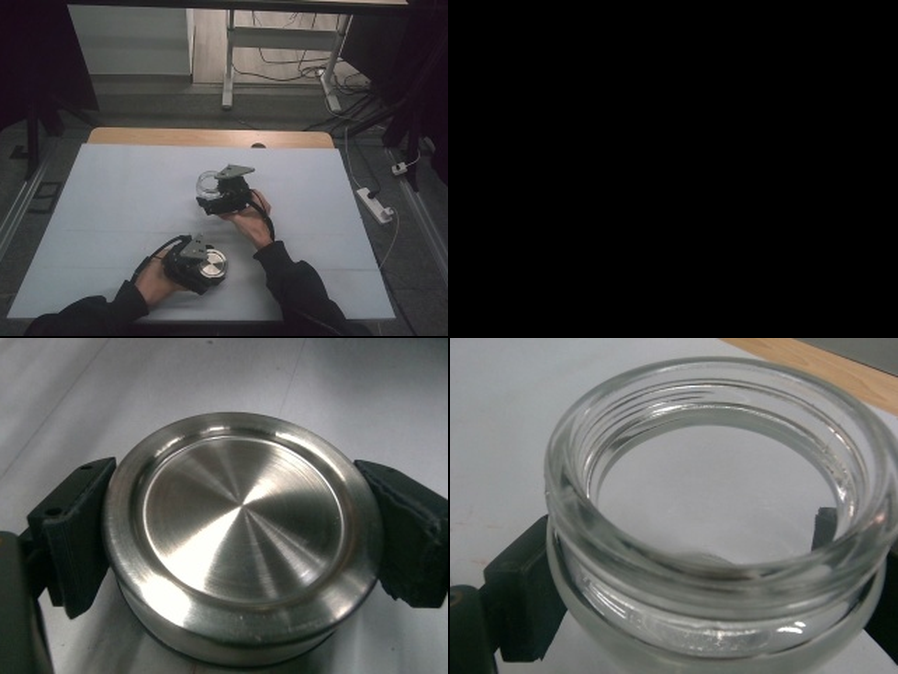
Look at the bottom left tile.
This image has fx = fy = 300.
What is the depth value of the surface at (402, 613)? 10.0 cm
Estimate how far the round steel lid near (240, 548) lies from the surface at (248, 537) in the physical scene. 0.4 cm
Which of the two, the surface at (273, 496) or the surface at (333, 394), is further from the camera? The surface at (333, 394)
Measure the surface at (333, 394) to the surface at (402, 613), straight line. 9.7 cm
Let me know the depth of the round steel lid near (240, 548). 7.4 cm
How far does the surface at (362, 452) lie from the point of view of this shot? 12.9 cm
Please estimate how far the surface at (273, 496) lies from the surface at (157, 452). 3.4 cm
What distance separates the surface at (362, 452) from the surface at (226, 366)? 7.4 cm
